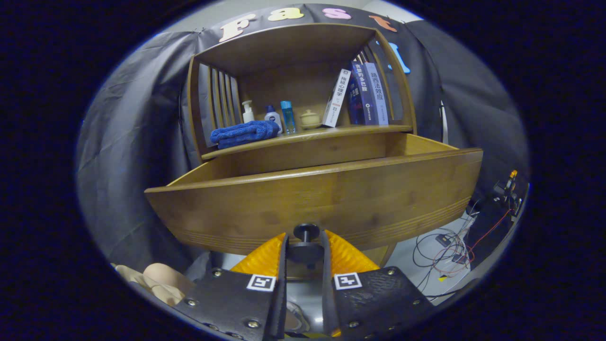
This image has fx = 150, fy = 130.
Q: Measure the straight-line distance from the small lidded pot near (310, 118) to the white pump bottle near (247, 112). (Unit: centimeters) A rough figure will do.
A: The vector from the small lidded pot near (310, 118) to the white pump bottle near (247, 112) has a length of 26 centimeters.
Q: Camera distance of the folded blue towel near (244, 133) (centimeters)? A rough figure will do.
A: The z-distance from the camera to the folded blue towel near (244, 133) is 36 centimeters.
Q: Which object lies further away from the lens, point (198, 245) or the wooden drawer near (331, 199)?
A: From the camera's viewpoint, the farther of point (198, 245) and the wooden drawer near (331, 199) is point (198, 245).
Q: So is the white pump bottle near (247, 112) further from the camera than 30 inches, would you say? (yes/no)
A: No.
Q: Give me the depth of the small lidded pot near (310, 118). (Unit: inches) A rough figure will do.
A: The distance from the camera to the small lidded pot near (310, 118) is 21 inches.
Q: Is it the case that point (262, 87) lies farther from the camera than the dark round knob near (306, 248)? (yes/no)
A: Yes.
